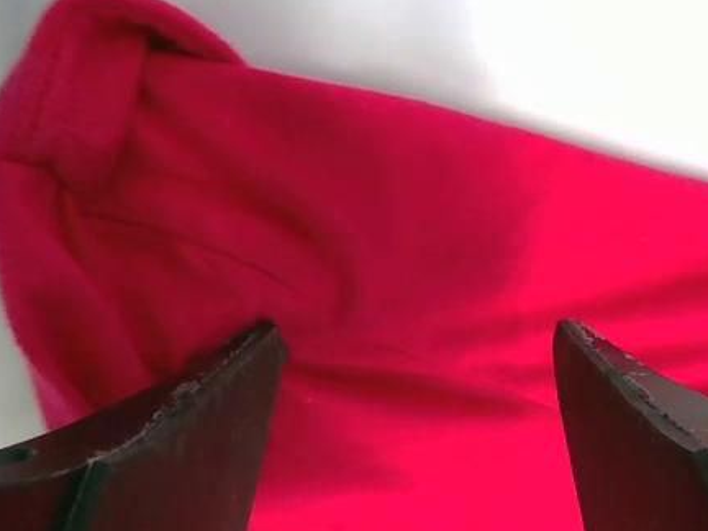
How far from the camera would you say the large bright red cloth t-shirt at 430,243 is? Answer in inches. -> ~6.1 inches.
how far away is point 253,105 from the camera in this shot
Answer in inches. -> ~5.3 inches.
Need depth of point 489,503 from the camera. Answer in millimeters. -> ~189 millimeters.
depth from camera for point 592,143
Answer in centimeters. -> ~17.1 centimeters.
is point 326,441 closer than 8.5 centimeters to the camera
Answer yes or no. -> No.
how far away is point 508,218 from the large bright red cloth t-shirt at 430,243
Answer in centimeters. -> ~2.2 centimeters.
